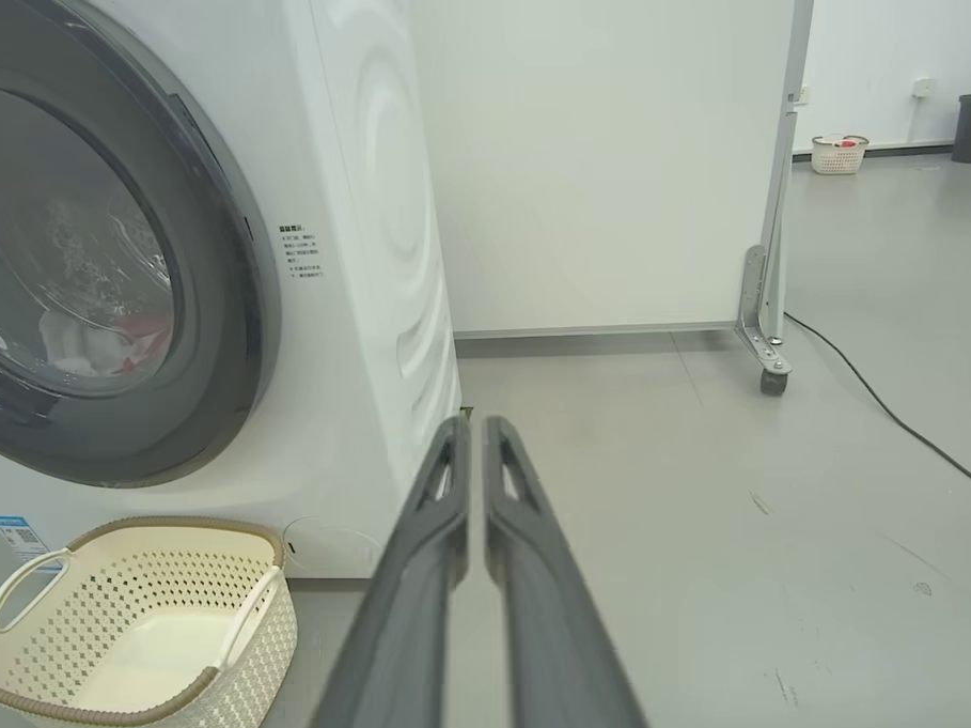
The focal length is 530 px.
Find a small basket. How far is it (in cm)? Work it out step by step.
Location: (838, 151)
Endpoints: (812, 156), (864, 153)
Span in the image = √((864 - 812)² + (156 - 153)²) = 52 px
True span ≈ 24.1 cm
Distance from the camera = focal length × true span / span in the image = 530 × 24.1 / 52 = 245.6 cm
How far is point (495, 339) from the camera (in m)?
1.28
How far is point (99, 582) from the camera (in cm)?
63.8
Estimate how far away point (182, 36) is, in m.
0.37
